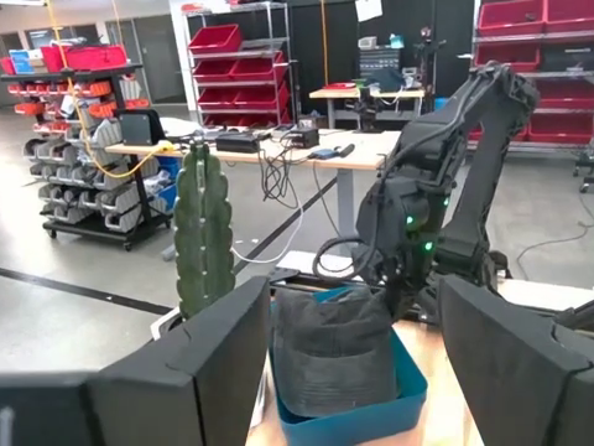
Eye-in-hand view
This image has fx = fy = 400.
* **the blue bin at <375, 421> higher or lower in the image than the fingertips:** lower
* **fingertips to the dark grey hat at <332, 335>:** 438 mm
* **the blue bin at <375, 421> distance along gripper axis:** 281 mm
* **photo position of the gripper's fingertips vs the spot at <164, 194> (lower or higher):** lower
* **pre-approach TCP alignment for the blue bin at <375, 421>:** 57 mm right; 335 mm down
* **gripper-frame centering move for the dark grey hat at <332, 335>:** 5 mm right; 260 mm down
